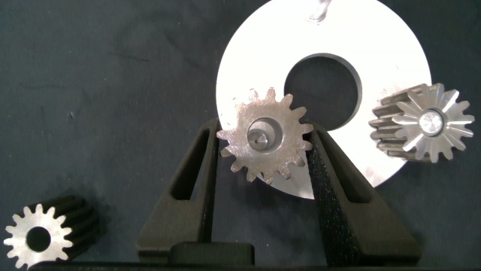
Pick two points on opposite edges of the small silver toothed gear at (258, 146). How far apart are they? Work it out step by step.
Physical size: about 3.9 cm
Endpoints: (234, 171), (298, 107)
Apparent size = sqrt((298 - 234)^2 + (171 - 107)^2) = 91 px
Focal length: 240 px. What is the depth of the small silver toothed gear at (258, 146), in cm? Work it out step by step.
Distance from the camera = focal length * physical size / apparent size = 240 * 3.9 / 91 = 10.3 cm
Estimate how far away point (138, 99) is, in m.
0.168
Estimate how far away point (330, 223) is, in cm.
8.6
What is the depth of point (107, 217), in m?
0.167
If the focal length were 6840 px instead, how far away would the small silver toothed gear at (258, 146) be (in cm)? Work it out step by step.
Distance from the camera = focal length * physical size / apparent size = 6840 * 3.9 / 91 = 293.1 cm
